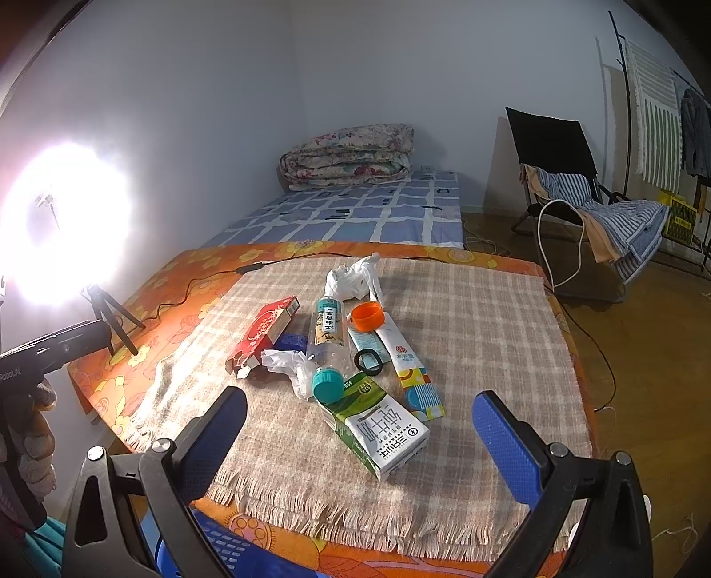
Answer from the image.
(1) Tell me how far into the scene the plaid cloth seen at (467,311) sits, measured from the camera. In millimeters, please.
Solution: 426 mm.
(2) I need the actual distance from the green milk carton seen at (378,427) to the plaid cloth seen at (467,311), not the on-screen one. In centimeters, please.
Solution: It's about 26.3 cm.
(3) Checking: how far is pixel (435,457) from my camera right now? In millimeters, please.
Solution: About 249 mm from the camera.
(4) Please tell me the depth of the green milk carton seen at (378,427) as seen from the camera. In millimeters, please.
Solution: Looks like 252 mm.
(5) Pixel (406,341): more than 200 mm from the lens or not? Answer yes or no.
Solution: Yes
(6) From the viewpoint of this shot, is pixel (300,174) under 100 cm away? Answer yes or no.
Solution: No
